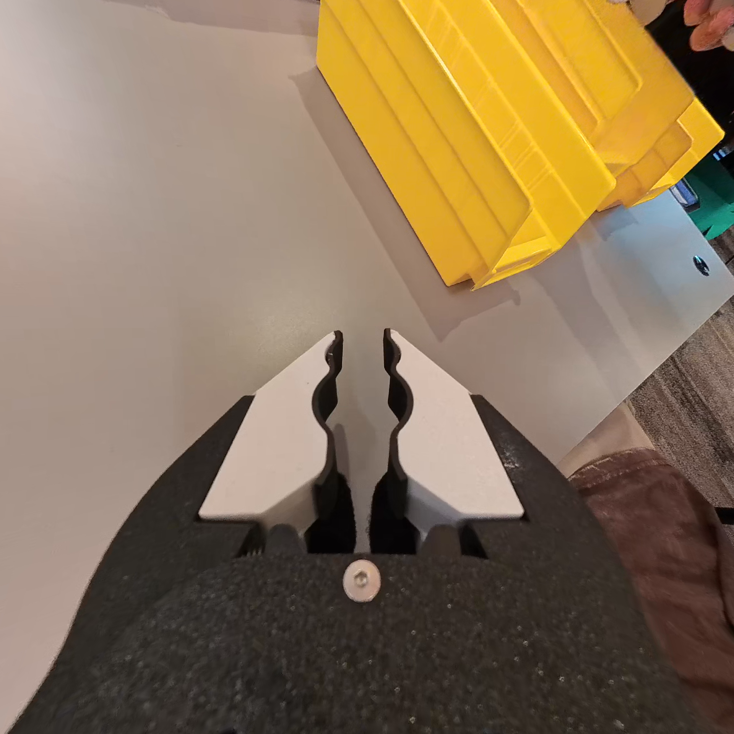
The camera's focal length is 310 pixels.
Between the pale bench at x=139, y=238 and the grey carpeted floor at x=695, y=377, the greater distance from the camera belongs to the grey carpeted floor.
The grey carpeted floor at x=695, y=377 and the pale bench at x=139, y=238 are 86.4 inches apart.
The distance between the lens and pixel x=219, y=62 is 10.5 inches.
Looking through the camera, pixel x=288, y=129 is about 10.6 inches away.
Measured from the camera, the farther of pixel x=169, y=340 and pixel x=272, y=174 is pixel x=272, y=174.
